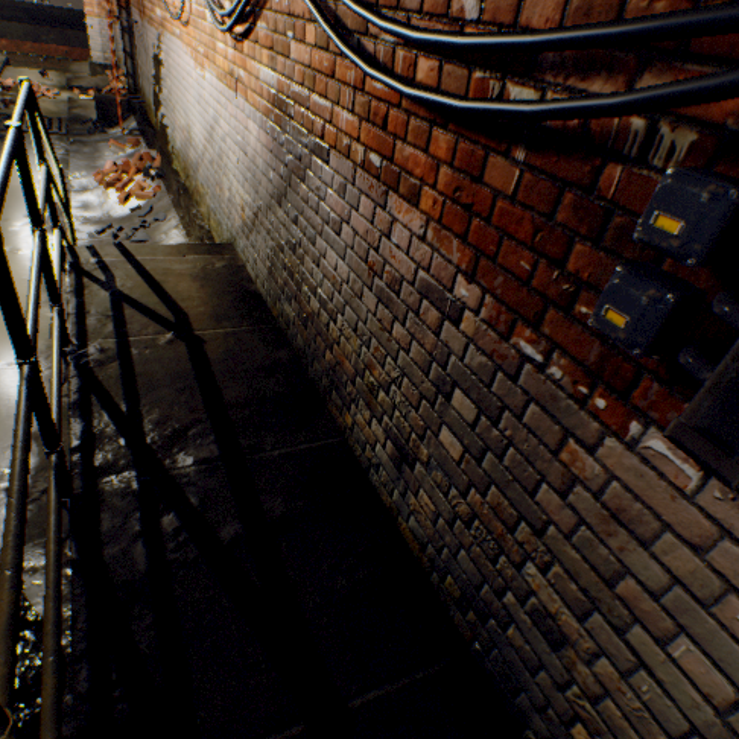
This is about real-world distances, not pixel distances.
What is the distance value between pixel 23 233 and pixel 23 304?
6.32ft

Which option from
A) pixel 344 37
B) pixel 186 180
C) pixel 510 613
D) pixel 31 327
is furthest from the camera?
pixel 186 180

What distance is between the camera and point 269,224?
11.5 feet

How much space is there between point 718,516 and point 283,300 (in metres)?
2.89

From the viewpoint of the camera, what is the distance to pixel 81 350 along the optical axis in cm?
299

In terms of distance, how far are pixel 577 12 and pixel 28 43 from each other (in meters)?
31.0

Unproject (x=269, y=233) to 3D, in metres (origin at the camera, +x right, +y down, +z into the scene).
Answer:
(-0.73, -0.98, 3.54)

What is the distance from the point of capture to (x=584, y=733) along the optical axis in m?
1.43

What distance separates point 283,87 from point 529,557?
276 centimetres

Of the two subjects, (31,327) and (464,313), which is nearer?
(464,313)

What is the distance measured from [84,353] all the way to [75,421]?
25.2 inches

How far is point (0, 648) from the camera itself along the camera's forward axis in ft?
3.21

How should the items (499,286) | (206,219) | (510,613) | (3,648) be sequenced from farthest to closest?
(206,219)
(510,613)
(499,286)
(3,648)

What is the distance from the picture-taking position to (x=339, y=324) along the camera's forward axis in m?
2.64

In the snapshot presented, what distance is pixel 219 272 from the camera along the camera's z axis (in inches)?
164

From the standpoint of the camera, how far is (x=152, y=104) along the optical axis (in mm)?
8704

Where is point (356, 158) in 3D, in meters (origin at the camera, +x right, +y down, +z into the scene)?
(-0.06, -0.93, 2.20)

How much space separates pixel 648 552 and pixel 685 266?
68 cm

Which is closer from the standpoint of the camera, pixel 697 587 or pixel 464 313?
pixel 697 587

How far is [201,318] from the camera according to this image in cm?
353

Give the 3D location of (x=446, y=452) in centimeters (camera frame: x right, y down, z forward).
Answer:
(29, 32, 189)

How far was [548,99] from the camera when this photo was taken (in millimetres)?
1235

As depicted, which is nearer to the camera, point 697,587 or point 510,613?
point 697,587
